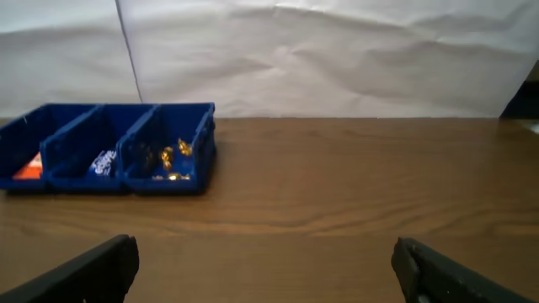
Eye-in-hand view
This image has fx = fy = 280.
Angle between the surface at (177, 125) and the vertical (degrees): 2°
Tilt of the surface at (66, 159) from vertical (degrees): 4°
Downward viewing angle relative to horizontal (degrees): 31°
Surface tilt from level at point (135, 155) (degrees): 85°
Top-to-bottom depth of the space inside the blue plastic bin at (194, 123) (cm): 7.8 centimetres
